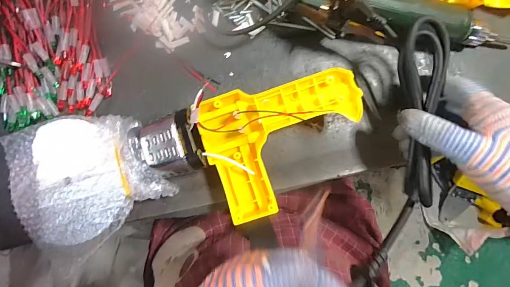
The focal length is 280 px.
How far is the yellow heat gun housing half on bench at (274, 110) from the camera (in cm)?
27.3
